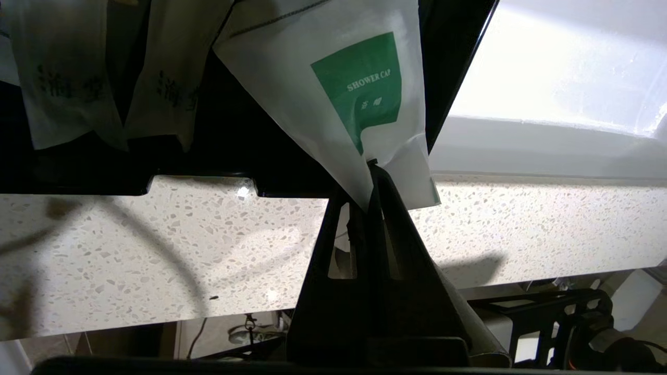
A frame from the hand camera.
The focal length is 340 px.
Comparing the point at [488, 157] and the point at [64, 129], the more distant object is the point at [488, 157].
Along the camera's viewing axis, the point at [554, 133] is 40.1 centimetres out.
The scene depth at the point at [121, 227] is 19.8 centimetres.
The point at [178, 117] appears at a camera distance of 13.4 centimetres.
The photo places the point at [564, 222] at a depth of 33.0 centimetres.
